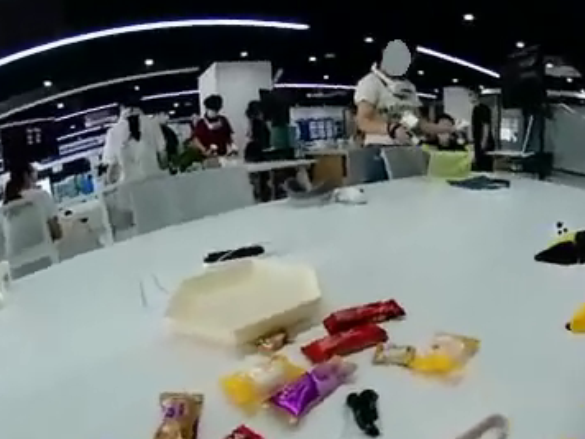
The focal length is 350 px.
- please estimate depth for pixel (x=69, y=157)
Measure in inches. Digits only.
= 206.0
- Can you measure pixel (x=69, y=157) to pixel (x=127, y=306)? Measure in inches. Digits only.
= 242.1
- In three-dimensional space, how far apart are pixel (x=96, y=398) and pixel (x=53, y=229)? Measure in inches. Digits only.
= 82.4
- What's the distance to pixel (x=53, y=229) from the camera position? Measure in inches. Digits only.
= 74.3
